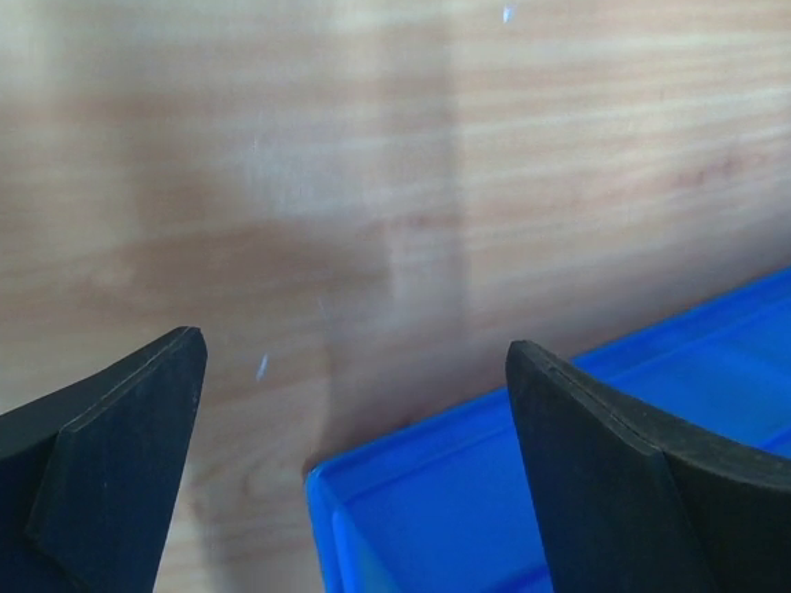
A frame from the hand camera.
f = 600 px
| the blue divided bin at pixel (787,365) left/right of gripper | right |
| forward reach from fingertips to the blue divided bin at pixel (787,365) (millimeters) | 22 |
